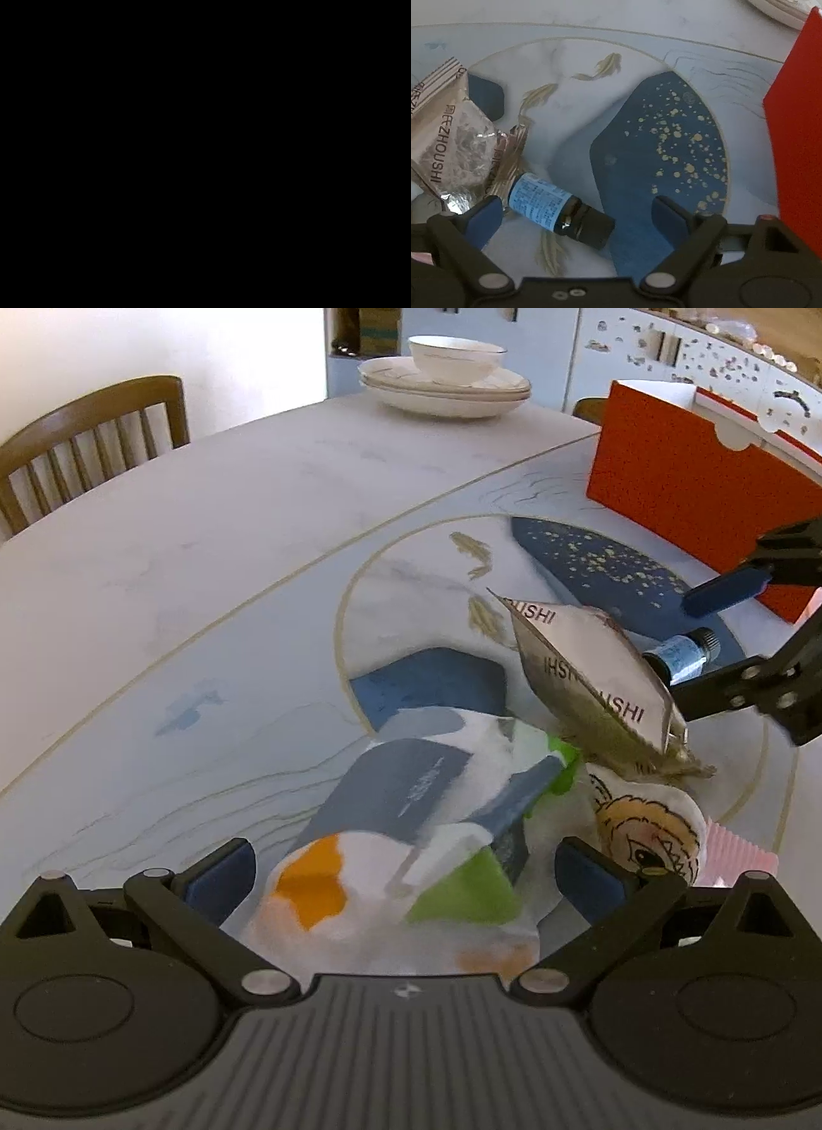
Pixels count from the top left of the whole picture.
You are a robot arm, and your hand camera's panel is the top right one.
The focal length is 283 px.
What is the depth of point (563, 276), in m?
0.149
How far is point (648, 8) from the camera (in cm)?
31.3
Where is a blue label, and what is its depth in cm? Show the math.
Position in the image: (553, 206)
Endpoints: (527, 218), (548, 182)
Span in the image = sqrt((548 - 527)^2 + (218 - 182)^2) = 42 px
Actual span: about 2.4 cm
Distance = focal length * actual span / span in the image = 283 * 2.4 / 42 = 16.2 cm
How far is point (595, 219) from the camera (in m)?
0.147
